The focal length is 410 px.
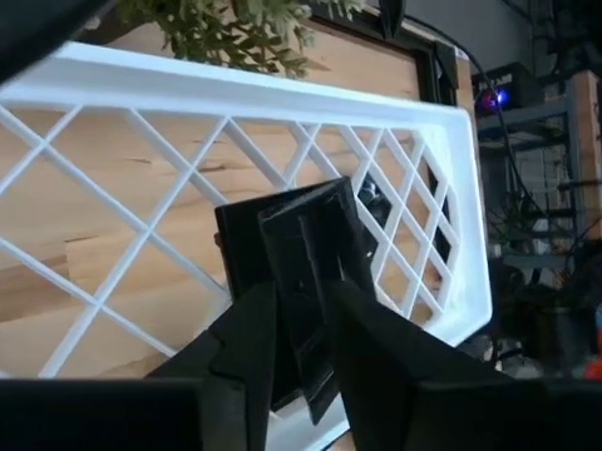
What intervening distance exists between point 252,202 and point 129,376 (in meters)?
0.188

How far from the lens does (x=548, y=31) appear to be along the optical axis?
12.453ft

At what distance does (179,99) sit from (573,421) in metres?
0.117

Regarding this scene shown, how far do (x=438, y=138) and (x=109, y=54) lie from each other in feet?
0.683

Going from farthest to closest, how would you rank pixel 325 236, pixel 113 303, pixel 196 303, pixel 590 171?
1. pixel 590 171
2. pixel 196 303
3. pixel 113 303
4. pixel 325 236

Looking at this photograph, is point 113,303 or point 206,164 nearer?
point 113,303

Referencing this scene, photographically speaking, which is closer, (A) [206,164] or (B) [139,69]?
(B) [139,69]

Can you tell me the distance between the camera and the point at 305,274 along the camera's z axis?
0.435 ft

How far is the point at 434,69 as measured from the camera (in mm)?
566

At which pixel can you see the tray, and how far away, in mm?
[453, 199], 267 mm

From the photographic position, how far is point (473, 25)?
9.705ft

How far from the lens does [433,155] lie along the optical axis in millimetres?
255

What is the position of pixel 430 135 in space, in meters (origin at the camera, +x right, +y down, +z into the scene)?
(0.078, -0.054, 0.253)

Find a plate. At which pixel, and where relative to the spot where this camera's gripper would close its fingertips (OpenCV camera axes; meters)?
(302,244), offset (0.000, -0.014, 0.024)

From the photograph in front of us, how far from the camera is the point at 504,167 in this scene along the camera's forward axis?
2.375 metres

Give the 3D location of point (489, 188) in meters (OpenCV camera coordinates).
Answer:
(1.036, -0.204, 2.337)

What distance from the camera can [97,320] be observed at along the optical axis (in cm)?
23.7

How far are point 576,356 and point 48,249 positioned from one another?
542 mm

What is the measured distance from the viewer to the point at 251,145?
0.487ft
